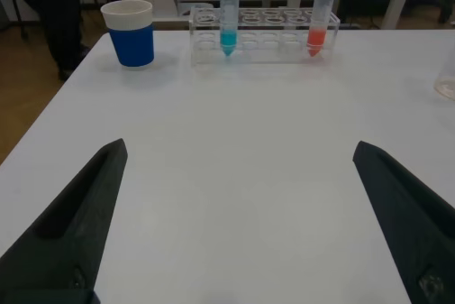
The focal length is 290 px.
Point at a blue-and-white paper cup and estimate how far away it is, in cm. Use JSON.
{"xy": [135, 25], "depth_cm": 43.0}
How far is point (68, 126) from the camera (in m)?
0.37
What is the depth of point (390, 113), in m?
0.39
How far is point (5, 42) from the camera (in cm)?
242.4
